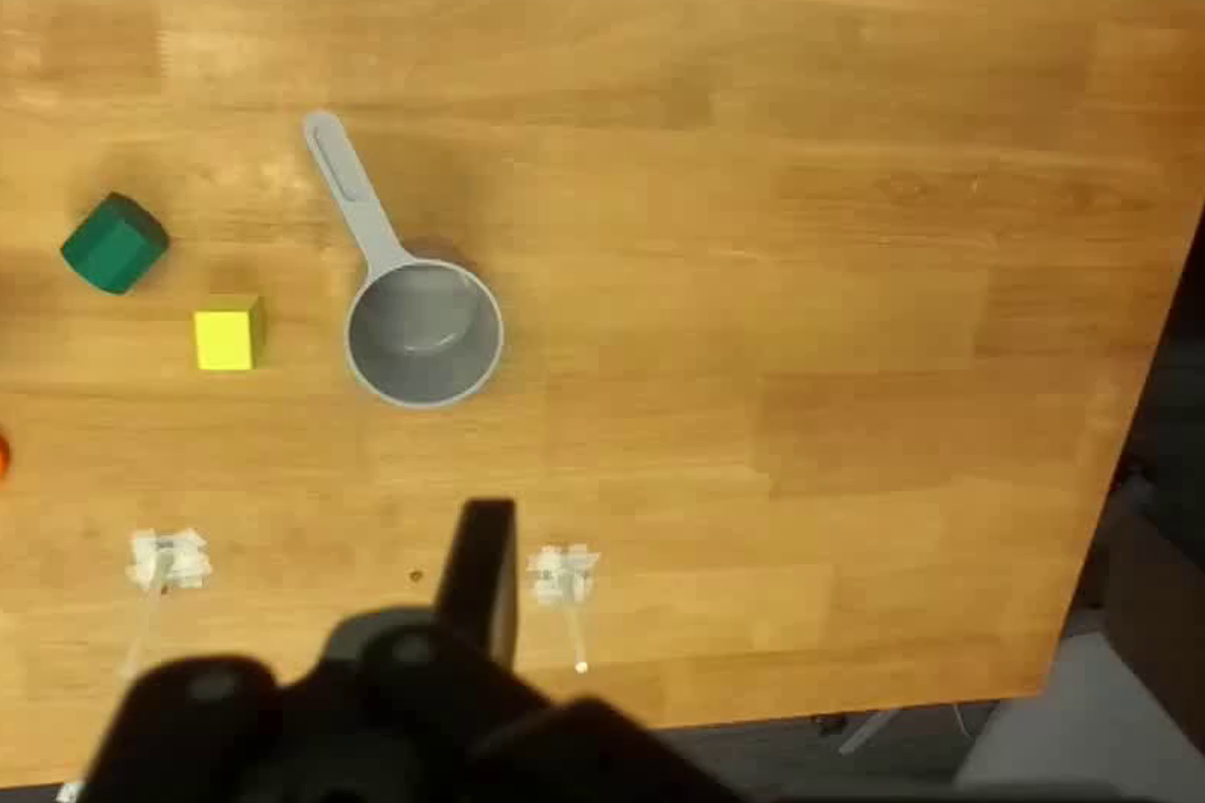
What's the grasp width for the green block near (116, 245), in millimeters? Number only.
48

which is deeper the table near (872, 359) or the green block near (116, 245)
table

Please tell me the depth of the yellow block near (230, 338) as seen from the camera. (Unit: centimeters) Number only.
60.5

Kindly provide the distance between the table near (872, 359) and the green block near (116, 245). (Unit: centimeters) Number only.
46.3

